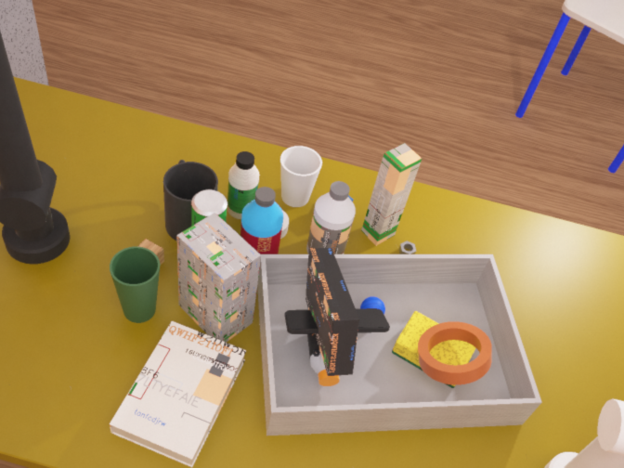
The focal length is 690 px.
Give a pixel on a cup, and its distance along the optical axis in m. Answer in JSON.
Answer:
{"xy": [136, 272], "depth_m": 1.031}

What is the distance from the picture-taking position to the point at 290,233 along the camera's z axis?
119.7 cm

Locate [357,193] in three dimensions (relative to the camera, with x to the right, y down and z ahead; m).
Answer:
(0.085, -0.075, 1.279)

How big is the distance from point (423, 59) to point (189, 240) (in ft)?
6.49

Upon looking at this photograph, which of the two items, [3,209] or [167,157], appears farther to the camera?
[167,157]

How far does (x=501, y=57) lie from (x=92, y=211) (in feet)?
6.81

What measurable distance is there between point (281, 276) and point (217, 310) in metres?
0.16

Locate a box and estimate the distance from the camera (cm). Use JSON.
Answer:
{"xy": [390, 193], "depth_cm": 110.7}

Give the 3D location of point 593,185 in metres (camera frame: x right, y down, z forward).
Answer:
(0.963, -0.166, 2.364)

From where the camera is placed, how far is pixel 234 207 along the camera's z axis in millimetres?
1183

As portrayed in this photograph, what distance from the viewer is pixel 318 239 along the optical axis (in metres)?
1.12

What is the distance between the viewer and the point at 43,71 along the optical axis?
2.03 meters

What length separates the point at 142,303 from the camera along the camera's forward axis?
39.34 inches

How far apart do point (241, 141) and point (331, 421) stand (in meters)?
0.60

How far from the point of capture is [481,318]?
1134 mm

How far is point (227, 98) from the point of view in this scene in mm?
2394

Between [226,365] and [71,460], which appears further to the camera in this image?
[226,365]

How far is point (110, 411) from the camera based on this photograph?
95.4 centimetres

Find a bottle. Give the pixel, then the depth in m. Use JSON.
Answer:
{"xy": [241, 184], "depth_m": 1.136}

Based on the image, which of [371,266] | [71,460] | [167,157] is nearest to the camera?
[71,460]
